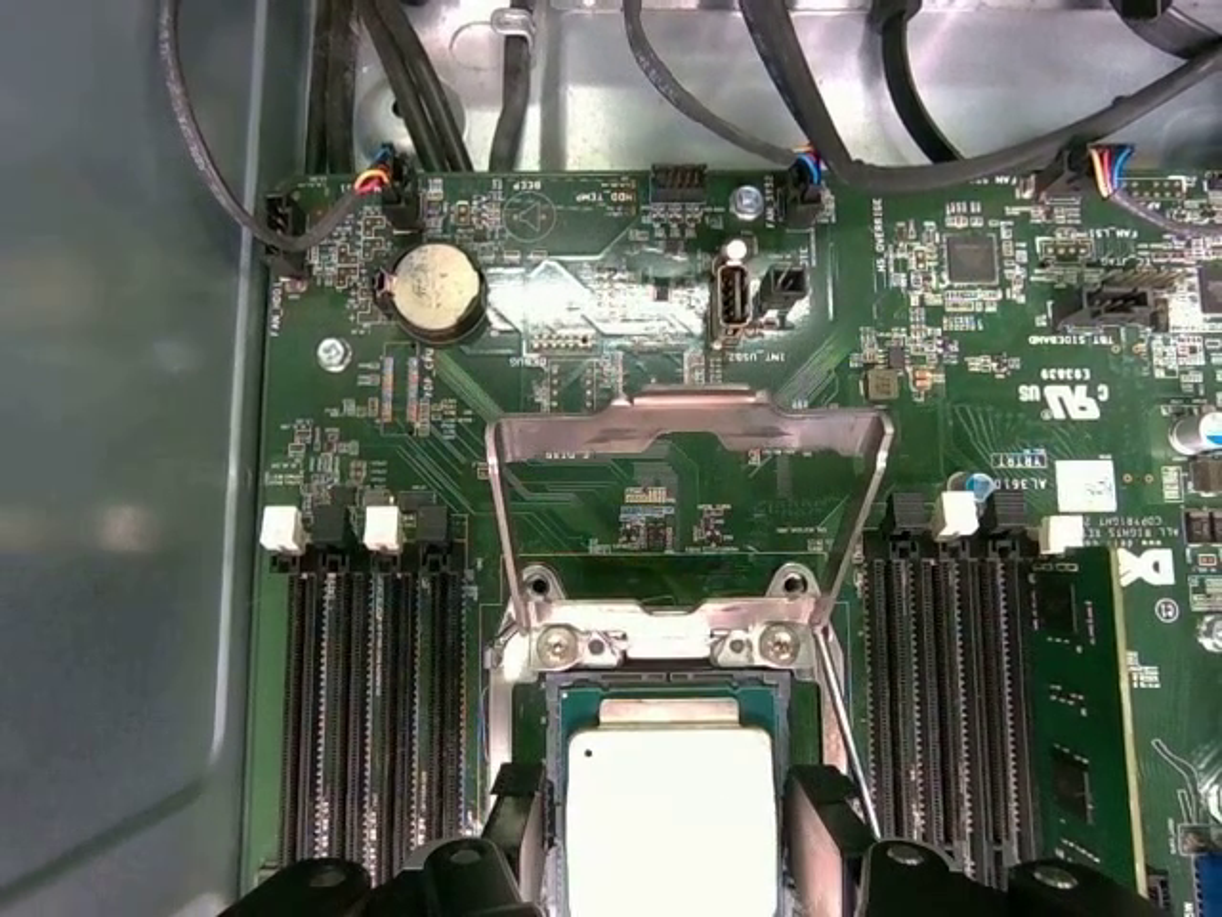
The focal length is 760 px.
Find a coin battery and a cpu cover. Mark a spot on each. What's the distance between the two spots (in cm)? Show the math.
Coin battery: pixel (436, 291), depth: about 16.8 cm
Cpu cover: pixel (690, 425), depth: about 17.0 cm
Offset in the image plane: about 6.4 cm
Depth offset = 17.0 - 16.8 = 0.2 cm
Straight-line distance = sqrt(offset in the image plane^2 + depth offset^2) = sqrt(6.4^2 + 0.2^2) = 6.4 cm
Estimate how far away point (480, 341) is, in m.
0.172
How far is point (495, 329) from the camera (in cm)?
17.2
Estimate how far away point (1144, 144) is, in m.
0.190
